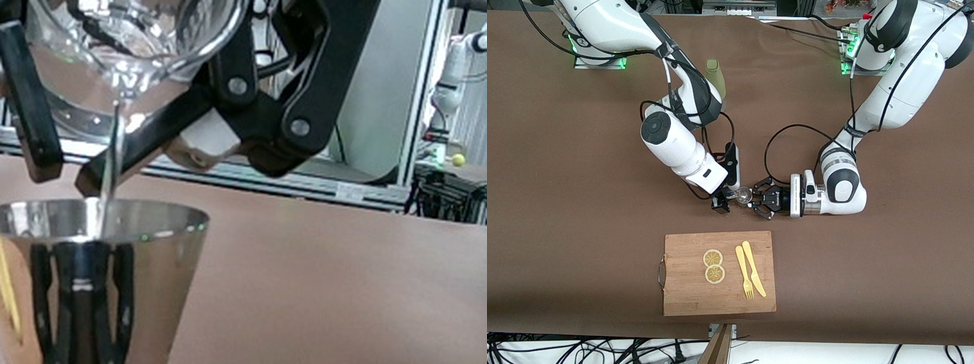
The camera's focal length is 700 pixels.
The camera's distance to the jigger seen at (87, 315) comes out to 0.109 m.
The Euclidean distance from pixel (315, 332) to pixel (259, 95) measures 0.387 m.
From the viewpoint of this photo, pixel (259, 95) is 0.228 m away.
Going straight from pixel (6, 169) to the jigger seen at (87, 315) covers 1.142 m.
Judging by eye, pixel (219, 295) is 0.643 m from the camera.
In the depth comparison of pixel (315, 332) and pixel (6, 169), the closer one is pixel (315, 332).
From where the picture was taken, pixel (467, 297) is about 0.820 m away.
The distance between the lens and pixel (67, 203) is 0.145 m.
